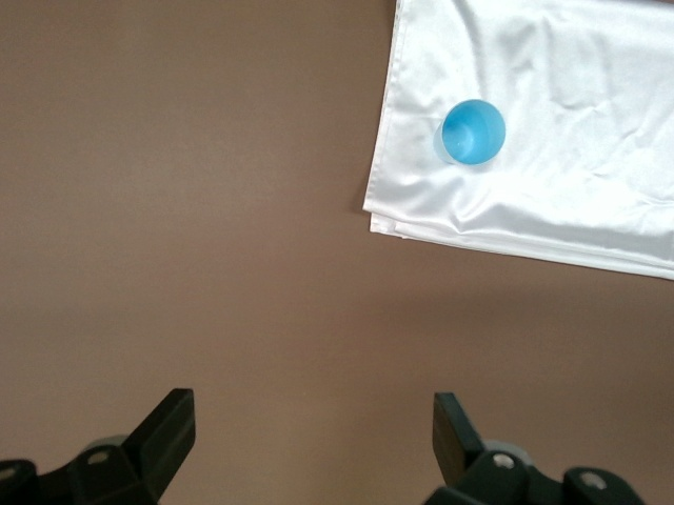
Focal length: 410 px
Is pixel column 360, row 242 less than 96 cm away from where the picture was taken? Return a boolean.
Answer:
true
